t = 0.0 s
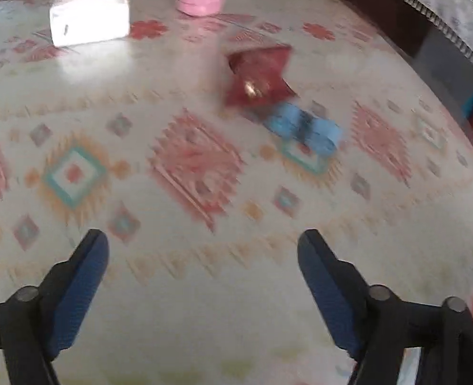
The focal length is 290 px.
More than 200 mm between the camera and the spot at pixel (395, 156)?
Yes

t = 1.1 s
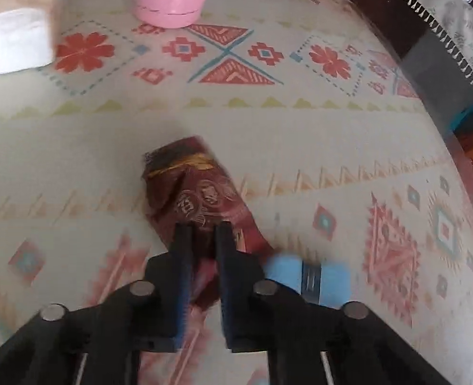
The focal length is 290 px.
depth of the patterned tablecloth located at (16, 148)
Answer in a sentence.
Looking through the camera, the patterned tablecloth located at (16, 148) is about 144 mm away.

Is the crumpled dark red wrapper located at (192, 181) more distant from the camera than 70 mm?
Yes

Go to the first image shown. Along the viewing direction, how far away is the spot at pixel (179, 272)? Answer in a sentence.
The spot at pixel (179, 272) lies at roughly 172 mm from the camera.

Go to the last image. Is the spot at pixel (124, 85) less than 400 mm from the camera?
Yes

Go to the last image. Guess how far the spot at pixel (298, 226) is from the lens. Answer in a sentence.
The estimated depth of the spot at pixel (298, 226) from the camera is 187 mm.

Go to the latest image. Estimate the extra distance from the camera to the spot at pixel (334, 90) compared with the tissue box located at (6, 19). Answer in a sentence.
Relative to the tissue box located at (6, 19), the spot at pixel (334, 90) is further back by 141 mm.

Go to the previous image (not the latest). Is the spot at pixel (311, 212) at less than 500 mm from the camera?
Yes

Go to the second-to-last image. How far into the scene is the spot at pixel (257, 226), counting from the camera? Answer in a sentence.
Looking through the camera, the spot at pixel (257, 226) is about 198 mm away.

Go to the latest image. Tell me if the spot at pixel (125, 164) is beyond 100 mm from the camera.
Yes

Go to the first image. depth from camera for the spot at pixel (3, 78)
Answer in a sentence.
The spot at pixel (3, 78) is at a depth of 226 mm.

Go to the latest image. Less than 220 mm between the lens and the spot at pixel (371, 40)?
No

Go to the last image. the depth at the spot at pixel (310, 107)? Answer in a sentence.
The depth of the spot at pixel (310, 107) is 238 mm.

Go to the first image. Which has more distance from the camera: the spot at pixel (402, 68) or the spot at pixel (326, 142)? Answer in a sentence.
Looking at the spot at pixel (326, 142) and the spot at pixel (402, 68), the one further back is the spot at pixel (402, 68).

